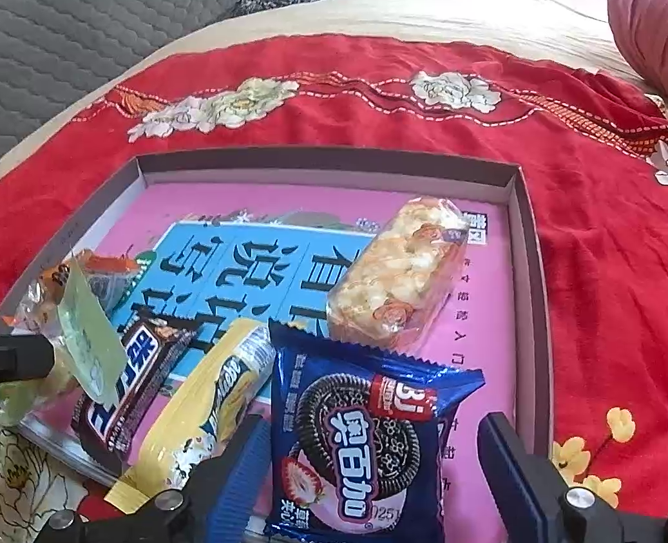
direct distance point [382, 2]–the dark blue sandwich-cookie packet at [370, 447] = 113 centimeters
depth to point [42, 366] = 13 centimeters
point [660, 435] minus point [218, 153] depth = -16 centimeters
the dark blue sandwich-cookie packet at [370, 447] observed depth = 11 centimeters
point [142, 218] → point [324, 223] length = 15 centimeters
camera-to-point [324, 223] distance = 25 centimeters
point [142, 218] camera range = 28 centimeters
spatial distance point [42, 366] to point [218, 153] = 20 centimeters
